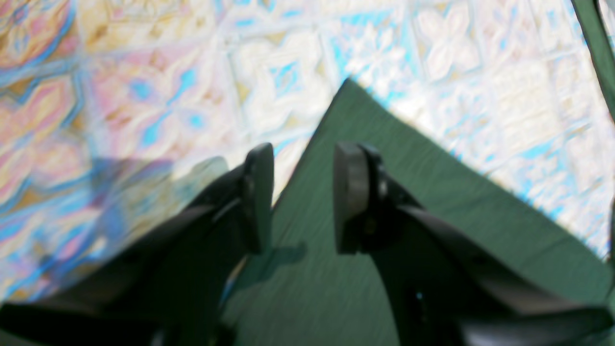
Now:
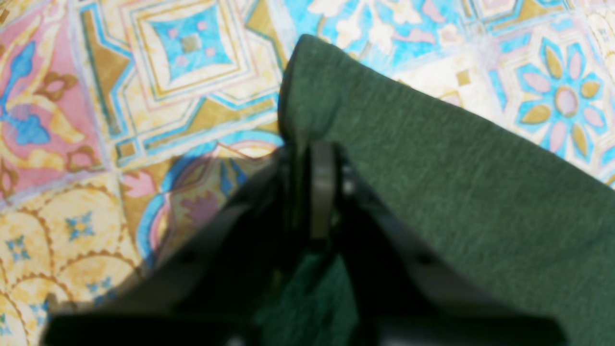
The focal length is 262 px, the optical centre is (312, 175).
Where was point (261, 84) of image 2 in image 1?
[321, 106]
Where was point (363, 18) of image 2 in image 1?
[375, 73]
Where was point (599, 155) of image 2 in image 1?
[482, 156]
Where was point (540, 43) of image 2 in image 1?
[459, 94]
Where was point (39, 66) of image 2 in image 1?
[203, 83]
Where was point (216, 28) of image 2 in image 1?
[300, 71]
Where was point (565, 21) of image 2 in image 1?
[472, 83]
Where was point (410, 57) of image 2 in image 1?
[396, 97]
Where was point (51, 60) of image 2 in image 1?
[210, 82]
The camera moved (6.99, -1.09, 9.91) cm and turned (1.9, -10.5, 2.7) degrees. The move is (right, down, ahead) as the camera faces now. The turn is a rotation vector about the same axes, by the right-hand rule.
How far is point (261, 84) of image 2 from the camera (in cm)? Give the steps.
In image 1: (321, 106)
Lens distortion: small
Corrected for the turn = (321, 106) rotated by (-1.9, 10.5, -2.7) degrees = (366, 112)
Disparity in x = 366 - 261 = 105 px
Pixels from centre = 366 - 312 = 54 px
Depth = (focal length * move right - pixels from centre * move ahead) / disparity = (262 * 6.99 - 54 * 9.91) / 105 = (1831.38 - 535.14) / 105 = 1296.24 / 105 = 12.3 cm
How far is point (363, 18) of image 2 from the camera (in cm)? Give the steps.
In image 1: (375, 73)
Lens distortion: small
Corrected for the turn = (375, 73) rotated by (-1.9, 10.5, -2.7) degrees = (422, 73)
Disparity in x = 422 - 363 = 59 px
Pixels from centre = 422 - 312 = 110 px
Depth = (focal length * move right - pixels from centre * move ahead) / disparity = (262 * 6.99 - 110 * 9.91) / 59 = (1831.38 - 1090.1) / 59 = 741.28 / 59 = 12.6 cm
